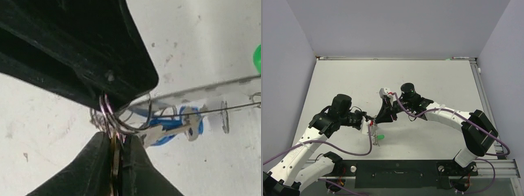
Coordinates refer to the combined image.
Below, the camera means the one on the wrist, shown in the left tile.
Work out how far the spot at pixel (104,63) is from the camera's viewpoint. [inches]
It's 4.5 in away.
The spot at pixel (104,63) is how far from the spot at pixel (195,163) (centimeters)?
Best guess: 23.7 cm.
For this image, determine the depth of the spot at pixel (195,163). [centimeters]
About 33.2 cm.
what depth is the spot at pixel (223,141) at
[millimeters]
Close to 317 mm.
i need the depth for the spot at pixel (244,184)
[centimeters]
I'd say 30.9 cm.
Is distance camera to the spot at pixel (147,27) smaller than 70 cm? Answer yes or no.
yes
